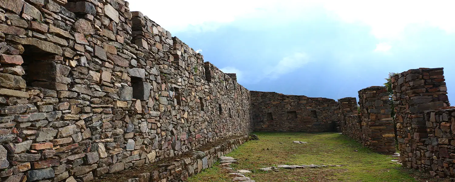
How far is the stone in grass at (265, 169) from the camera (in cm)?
725.4
